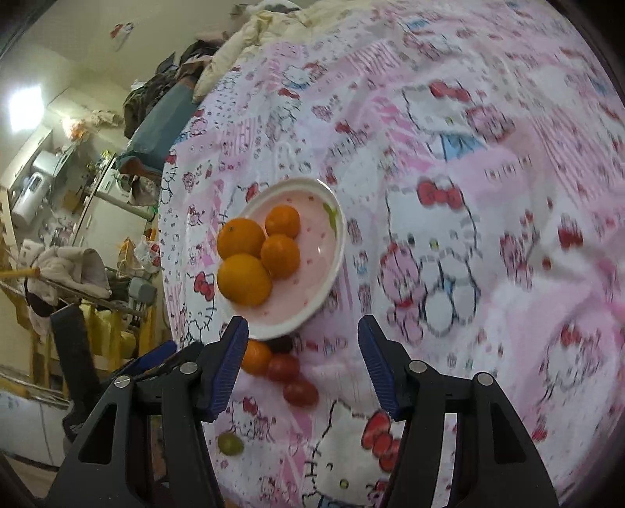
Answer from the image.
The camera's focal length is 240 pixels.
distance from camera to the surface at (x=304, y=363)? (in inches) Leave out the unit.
9
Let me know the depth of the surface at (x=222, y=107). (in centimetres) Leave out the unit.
48
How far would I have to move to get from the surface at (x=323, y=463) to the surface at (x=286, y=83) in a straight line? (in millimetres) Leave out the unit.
583
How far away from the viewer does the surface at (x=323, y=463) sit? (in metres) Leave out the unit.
0.16
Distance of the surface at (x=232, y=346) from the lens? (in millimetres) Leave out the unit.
93
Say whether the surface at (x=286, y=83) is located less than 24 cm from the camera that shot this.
No
